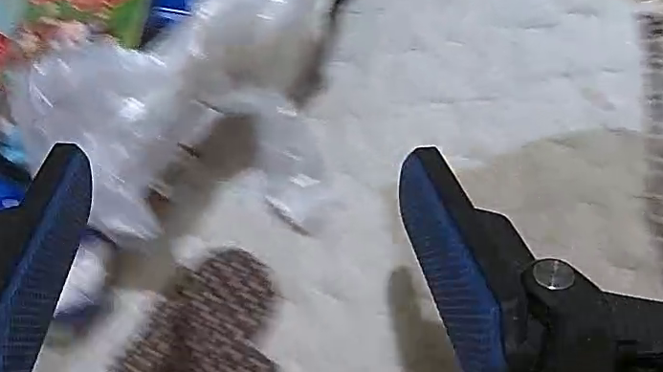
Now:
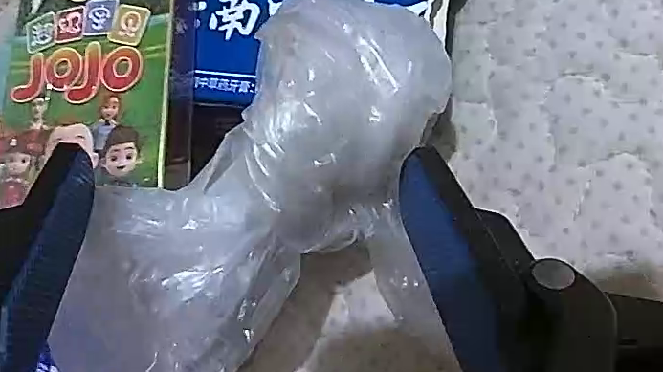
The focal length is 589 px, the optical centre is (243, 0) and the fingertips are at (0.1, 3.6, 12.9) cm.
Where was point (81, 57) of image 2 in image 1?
out of view
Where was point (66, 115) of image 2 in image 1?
[69, 15]
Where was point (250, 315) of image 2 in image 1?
[168, 143]
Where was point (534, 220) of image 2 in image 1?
[370, 137]
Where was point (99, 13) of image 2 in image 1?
out of view
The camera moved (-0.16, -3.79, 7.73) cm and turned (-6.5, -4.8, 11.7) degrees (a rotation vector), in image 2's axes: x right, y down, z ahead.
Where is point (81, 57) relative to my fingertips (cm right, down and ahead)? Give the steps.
Match in image 1: out of view, so can't triangulate
Estimated depth: about 15.4 cm
Right of the camera: about -4.4 cm
Down from the camera: about 1.5 cm
Offset = (right, down, depth) - fingertips = (-4.4, 1.5, 15.4) - (0.1, 3.6, 12.9) = (-4.5, -2.1, 2.5) cm
Between the fingers? no
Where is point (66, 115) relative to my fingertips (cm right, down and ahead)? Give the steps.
Match in image 1: (69, 15)
Lens distortion: small
Without the rotation = (69, 15) rotated by (6.5, 4.8, -11.7) degrees = (121, -22)
Parallax in y = -22 - 115 = -137 px
Pixels from centre = -22 - 0 = -22 px
Depth = (focal length * move down - pixels from centre * move ahead) / parallax = (589 * (-3.79) - (-22) * 7.73) / (-137) = (-2232.31 - (-170.06)) / (-137) = -2062.25 / (-137) = 15.1 cm
Right of the camera: about -4.7 cm
Down from the camera: about 3.1 cm
Offset = (right, down, depth) - fingertips = (-4.7, 3.1, 15.1) - (0.1, 3.6, 12.9) = (-4.8, -0.5, 2.2) cm
Between the fingers? no
